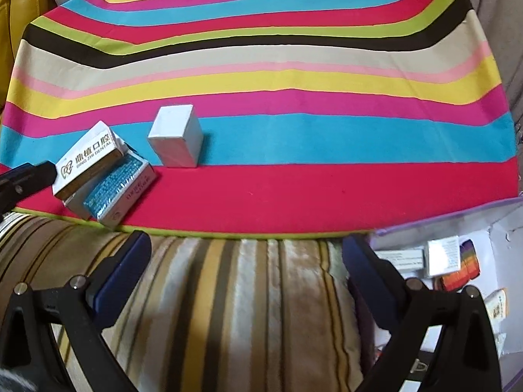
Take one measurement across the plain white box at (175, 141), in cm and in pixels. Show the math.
Actual span: about 6.1 cm
Edge pixels: (175, 105), (175, 167)
Span in the image = 167 - 105 = 62 px
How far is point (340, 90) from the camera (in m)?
0.283
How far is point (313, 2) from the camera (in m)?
0.439
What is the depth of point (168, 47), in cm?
40.3
